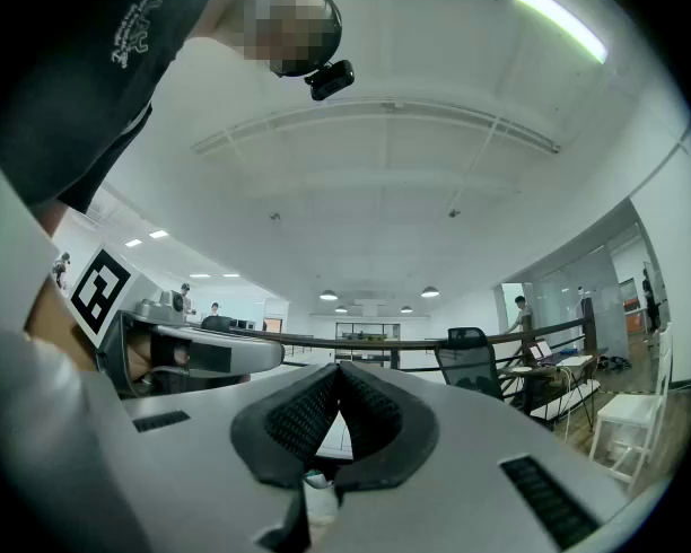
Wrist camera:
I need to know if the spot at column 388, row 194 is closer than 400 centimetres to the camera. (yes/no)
yes
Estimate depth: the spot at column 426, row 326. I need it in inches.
~252.8 inches
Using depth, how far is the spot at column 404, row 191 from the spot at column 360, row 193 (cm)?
~80.9 centimetres
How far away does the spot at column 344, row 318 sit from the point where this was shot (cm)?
~667.1 centimetres
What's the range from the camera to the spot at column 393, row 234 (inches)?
~156.9 inches
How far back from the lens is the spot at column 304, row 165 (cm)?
~241.3 centimetres
